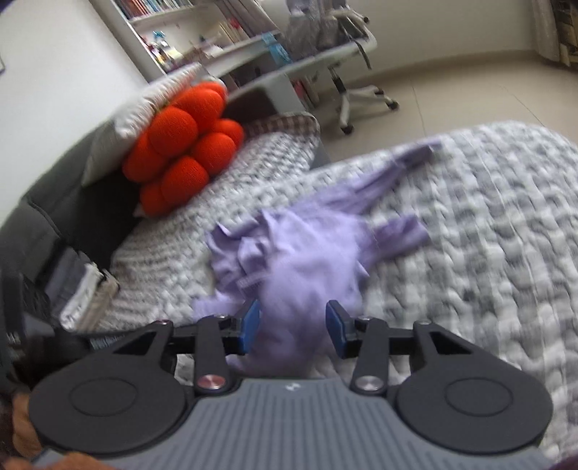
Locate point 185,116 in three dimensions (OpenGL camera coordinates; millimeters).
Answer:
(-253, 299, -568)

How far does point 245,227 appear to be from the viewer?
0.345m

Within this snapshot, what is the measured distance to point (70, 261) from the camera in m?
0.472

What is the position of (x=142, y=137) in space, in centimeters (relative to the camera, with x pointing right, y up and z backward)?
(-37.4, 26.0, -57.4)

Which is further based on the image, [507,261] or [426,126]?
[426,126]

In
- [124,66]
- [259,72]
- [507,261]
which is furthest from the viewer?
[259,72]

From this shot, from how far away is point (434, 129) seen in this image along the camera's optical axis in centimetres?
103.3

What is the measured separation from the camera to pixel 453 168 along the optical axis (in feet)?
0.826

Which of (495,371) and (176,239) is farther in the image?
(176,239)

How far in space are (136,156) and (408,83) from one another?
1.802 meters

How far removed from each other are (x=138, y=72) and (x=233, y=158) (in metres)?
1.091

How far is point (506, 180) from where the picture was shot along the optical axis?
200mm

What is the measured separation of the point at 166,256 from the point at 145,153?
11.05 inches

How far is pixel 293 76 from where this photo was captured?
1271 millimetres

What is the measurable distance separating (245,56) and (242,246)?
151.8 centimetres

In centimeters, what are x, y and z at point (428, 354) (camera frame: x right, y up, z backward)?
(3.8, -3.2, -6.2)

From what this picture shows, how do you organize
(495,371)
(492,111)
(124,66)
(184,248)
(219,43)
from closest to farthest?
(495,371) < (184,248) < (492,111) < (124,66) < (219,43)

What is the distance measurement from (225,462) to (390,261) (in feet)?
0.704

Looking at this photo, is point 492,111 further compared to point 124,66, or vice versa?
point 124,66

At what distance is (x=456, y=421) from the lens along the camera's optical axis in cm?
3.7

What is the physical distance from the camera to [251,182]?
58.1 cm

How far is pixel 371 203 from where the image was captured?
282mm

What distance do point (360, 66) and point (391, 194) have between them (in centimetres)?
201.4
